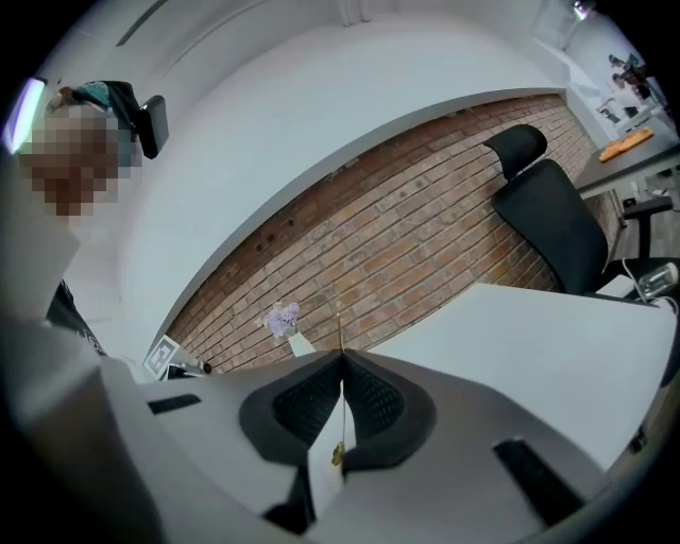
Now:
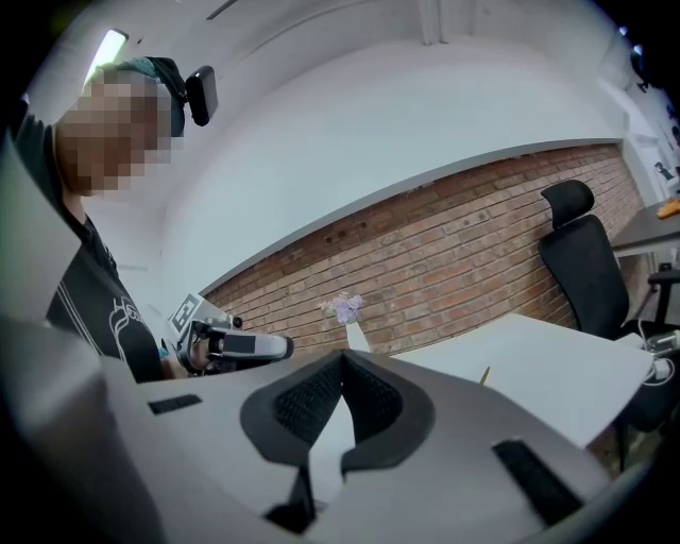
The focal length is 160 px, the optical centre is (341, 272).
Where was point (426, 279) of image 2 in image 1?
[368, 267]
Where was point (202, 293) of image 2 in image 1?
[163, 331]
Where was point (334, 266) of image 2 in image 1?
[269, 274]
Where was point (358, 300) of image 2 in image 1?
[292, 308]
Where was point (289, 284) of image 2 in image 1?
[232, 304]
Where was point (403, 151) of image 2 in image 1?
[314, 132]
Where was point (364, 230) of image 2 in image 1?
[292, 228]
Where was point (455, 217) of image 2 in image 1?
[388, 191]
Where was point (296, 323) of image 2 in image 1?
[250, 343]
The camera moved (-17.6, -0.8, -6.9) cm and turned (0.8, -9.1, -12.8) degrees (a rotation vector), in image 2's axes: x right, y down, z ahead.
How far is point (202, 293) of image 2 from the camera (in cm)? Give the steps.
In image 1: (163, 331)
Lens distortion: too large to triangulate
Depth by eye ≈ 111.7 cm
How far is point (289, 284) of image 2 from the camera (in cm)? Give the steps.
In image 1: (232, 304)
Lens distortion: too large to triangulate
Depth by eye ≈ 91.4 cm
